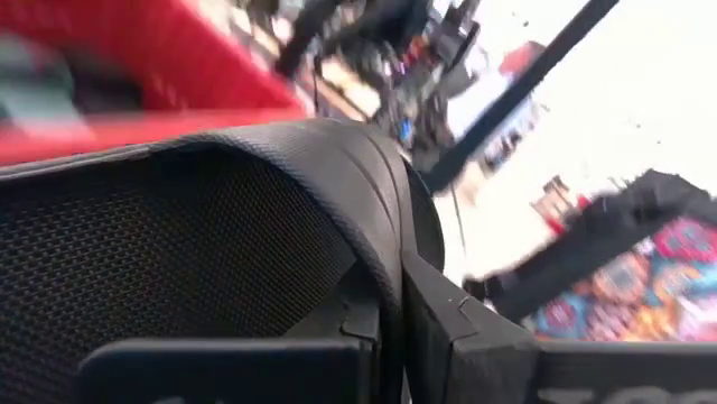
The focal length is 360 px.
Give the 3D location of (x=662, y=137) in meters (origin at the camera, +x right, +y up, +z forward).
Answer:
(2.488, 0.559, 2.962)

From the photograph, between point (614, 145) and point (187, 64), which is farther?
point (614, 145)

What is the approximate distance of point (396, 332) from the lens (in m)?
0.081

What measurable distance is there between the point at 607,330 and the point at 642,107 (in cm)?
197.8

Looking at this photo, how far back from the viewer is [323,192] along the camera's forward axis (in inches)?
3.24

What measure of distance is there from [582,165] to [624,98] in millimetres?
644

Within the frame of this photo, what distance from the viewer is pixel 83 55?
1.943 feet

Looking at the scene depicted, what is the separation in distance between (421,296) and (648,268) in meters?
2.878

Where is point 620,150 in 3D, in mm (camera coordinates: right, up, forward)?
(2264, 475, 3142)

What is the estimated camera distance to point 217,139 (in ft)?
0.288

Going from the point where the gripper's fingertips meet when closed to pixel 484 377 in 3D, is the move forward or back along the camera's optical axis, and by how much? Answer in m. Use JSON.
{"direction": "back", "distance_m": 0.063}

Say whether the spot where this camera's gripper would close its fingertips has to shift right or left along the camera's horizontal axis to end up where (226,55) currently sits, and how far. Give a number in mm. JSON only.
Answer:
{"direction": "left", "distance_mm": 207}

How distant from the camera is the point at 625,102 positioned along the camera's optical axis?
3.090 metres

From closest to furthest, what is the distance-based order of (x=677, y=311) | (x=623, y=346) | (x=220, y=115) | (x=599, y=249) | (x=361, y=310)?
(x=623, y=346), (x=361, y=310), (x=220, y=115), (x=677, y=311), (x=599, y=249)

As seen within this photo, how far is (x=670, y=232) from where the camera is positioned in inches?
91.40

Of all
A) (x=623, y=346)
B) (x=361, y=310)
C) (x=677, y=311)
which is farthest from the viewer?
(x=677, y=311)

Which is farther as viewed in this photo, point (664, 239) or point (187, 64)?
point (664, 239)

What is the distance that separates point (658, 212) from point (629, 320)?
81.8cm

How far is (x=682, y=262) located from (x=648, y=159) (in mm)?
1266

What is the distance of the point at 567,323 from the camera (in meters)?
2.549

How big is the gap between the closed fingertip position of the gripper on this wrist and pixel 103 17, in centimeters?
69.9

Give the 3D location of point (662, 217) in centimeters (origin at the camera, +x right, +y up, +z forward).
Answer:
(203.8, -8.0, 242.6)

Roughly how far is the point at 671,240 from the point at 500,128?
2.415 metres

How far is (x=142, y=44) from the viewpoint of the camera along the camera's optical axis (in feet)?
1.867

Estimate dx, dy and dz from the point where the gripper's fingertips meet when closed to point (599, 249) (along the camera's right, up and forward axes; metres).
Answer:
(1.745, -0.307, 2.537)

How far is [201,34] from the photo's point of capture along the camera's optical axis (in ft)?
1.751

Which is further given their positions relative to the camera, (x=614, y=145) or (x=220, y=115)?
(x=614, y=145)
